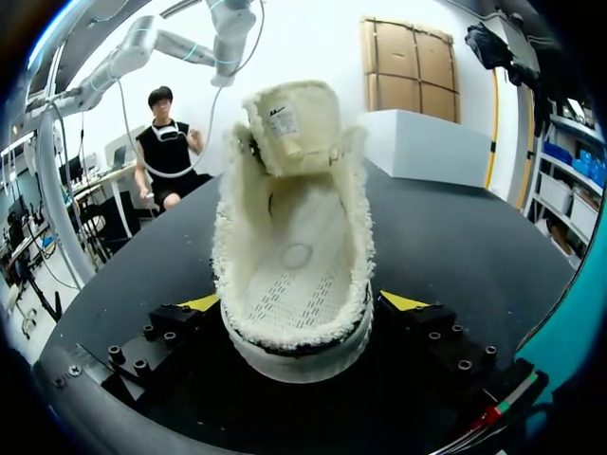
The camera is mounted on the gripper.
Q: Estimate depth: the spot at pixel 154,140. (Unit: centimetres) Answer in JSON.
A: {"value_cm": 94.0}
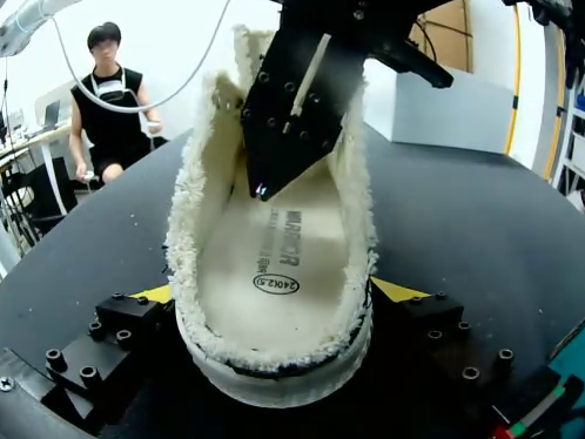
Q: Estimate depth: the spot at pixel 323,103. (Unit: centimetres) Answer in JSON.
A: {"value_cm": 10.0}
